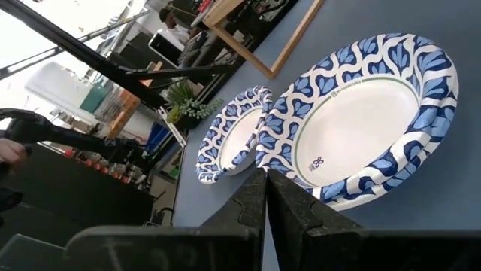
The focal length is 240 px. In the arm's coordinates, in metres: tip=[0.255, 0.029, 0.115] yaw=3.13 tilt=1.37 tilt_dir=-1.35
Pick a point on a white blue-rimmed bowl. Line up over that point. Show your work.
White blue-rimmed bowl: pixel (370, 104)
Spot straight below the gripper: (406, 268)
Error right in the picture ~ 0.046 m, after correcting for the viewing angle (in raw pixels, the point is left of the landing spot)
Error up in the picture ~ 0.134 m
Picture right, in the arm's axes = (cos(yaw), sin(yaw)) = (cos(3.13), sin(3.13)) = (-1.000, 0.012)
Picture up, in the arm's axes = (-sin(yaw), cos(yaw)) = (-0.012, -1.000)
Move = error right * picture right + error up * picture up = 0.046 * (-1.000, 0.012) + 0.134 * (-0.012, -1.000) = (-0.048, -0.133) m
New position = tip + move = (0.255, 0.029) + (-0.048, -0.133) = (0.207, -0.104) m
Distance to move = sqrt((-0.048)**2 + (-0.133)**2) = 0.141 m
Lined up before the move (within 0.02 m)? 0.141 >= 0.02, so no
